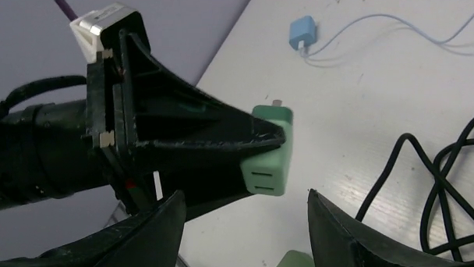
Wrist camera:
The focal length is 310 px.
If a vertical line through the gripper splits the frame and I delete the piece holding the light blue plug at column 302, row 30, is it the left or right piece that gets deleted? Answer: Right.
To keep clear of the light blue plug, should the operator jog the gripper to the left or right, as seen in the camera image? Answer: Left.
Cutting a taut straight cable from the camera to each object, which object, the light blue plug or the light green adapter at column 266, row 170, gets the shorter cable? Answer: The light green adapter.
